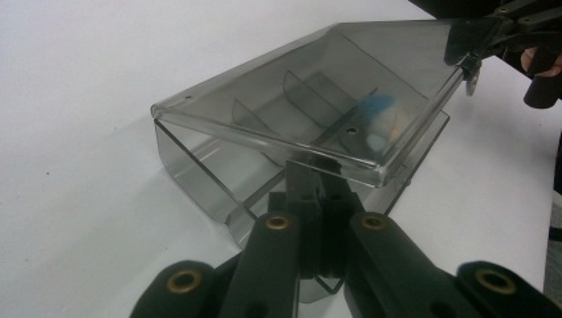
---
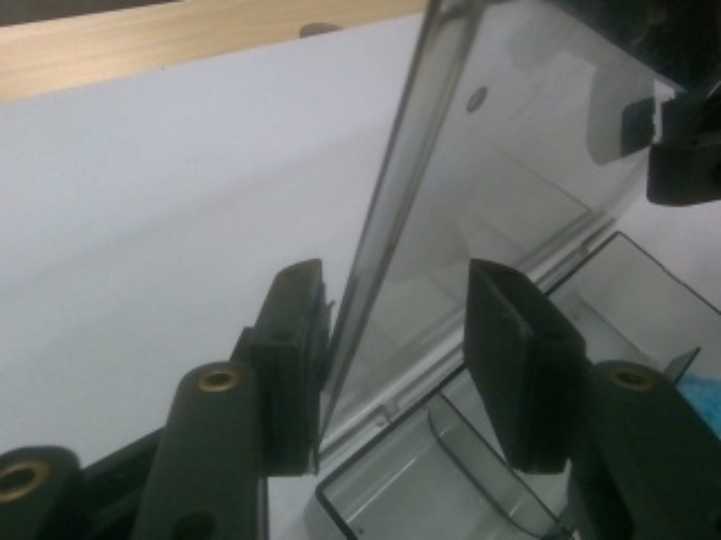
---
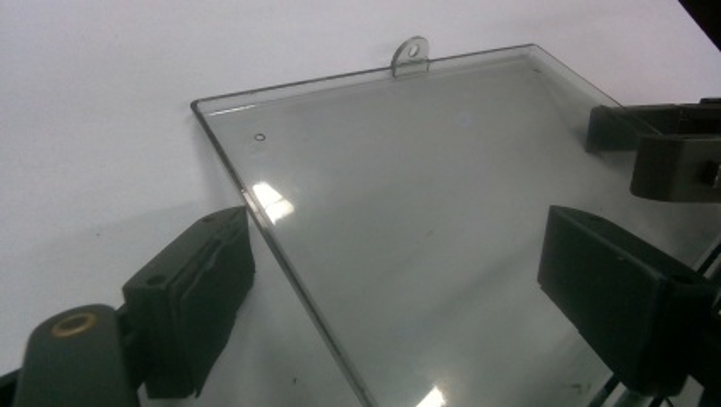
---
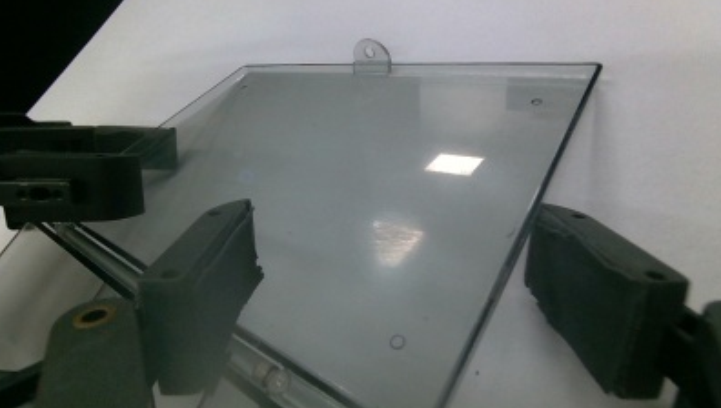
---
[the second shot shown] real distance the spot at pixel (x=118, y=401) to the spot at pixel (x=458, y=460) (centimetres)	12.9
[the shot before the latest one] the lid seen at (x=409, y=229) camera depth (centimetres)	12.9
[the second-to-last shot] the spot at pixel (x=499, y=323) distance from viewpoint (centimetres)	12.7
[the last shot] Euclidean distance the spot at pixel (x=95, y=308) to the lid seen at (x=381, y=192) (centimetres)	8.8
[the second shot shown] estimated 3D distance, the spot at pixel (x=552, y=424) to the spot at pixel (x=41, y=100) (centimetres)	28.3
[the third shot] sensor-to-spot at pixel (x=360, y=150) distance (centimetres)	13.4
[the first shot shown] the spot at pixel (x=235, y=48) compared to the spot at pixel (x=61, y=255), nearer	spot at pixel (x=61, y=255)
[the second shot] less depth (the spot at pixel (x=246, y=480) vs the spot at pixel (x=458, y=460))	spot at pixel (x=246, y=480)
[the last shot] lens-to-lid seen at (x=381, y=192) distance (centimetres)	13.2
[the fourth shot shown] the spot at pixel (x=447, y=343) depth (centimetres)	9.4
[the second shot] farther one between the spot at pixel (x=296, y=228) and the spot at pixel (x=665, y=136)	spot at pixel (x=296, y=228)
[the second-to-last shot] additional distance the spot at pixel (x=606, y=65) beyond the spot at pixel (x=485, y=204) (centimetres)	9.8
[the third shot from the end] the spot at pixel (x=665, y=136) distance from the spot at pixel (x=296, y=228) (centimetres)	16.3
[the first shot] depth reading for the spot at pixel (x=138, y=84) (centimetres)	21.3
